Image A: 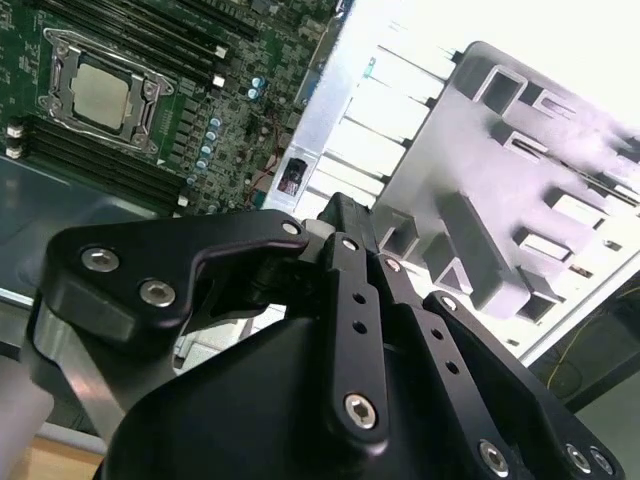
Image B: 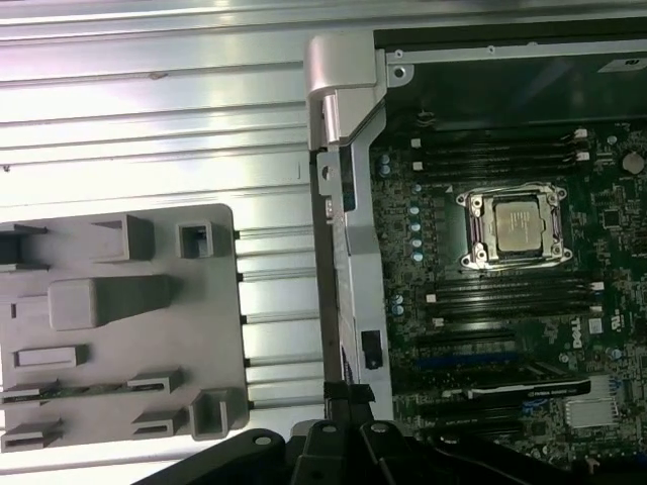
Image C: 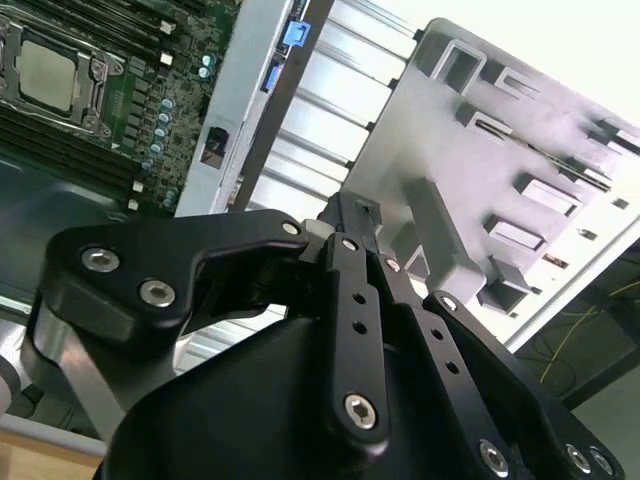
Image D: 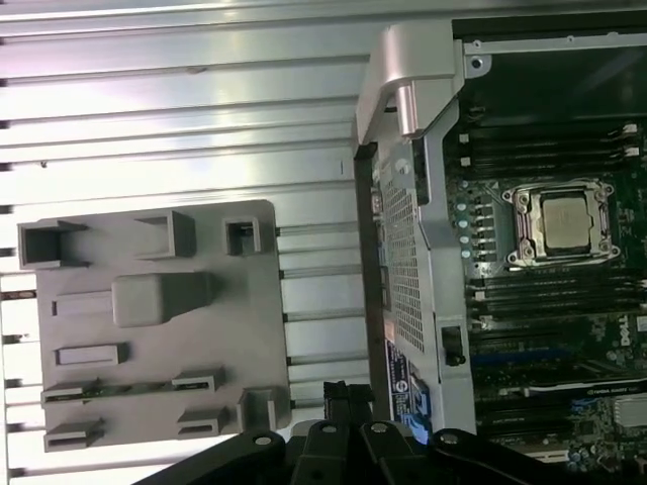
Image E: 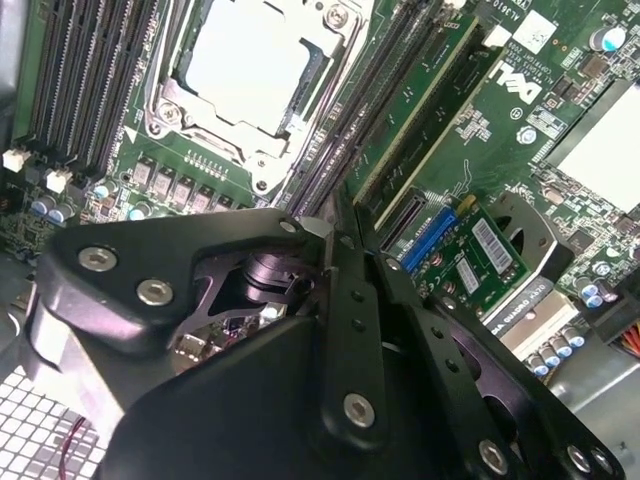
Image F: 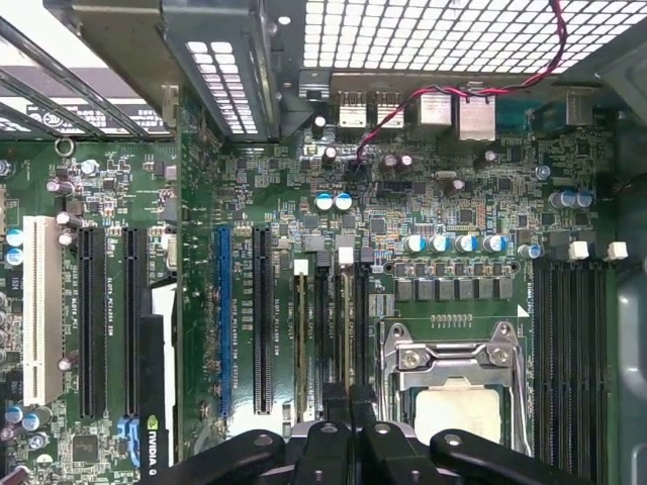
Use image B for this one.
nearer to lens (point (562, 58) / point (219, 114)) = point (562, 58)
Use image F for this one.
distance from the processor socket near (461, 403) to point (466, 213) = 0.095 metres
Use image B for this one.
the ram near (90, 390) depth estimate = 0.352 metres
